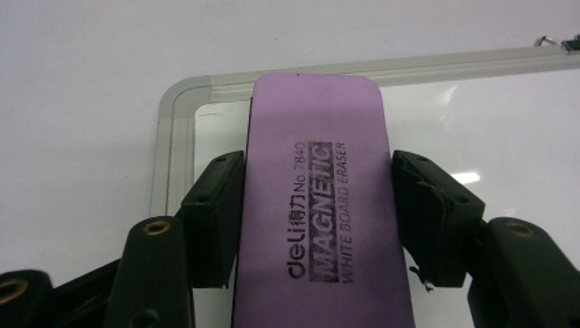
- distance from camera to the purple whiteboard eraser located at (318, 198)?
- 8.6 centimetres
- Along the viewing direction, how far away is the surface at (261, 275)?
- 7.7 centimetres
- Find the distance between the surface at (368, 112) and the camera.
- 10.0 centimetres
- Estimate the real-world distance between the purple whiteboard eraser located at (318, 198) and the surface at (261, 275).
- 2.6 centimetres
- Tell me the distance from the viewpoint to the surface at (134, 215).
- 13.3 centimetres
